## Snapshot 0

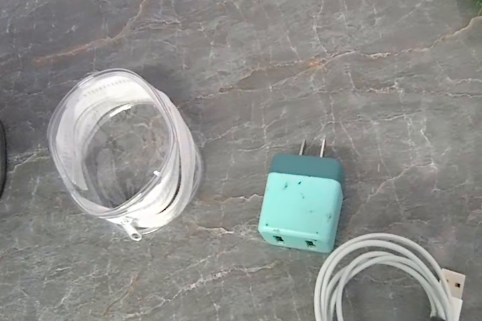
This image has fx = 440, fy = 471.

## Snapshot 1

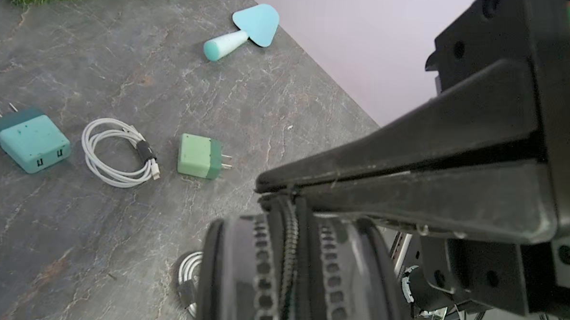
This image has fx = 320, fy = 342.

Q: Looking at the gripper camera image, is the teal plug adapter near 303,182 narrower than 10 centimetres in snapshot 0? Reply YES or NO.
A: YES
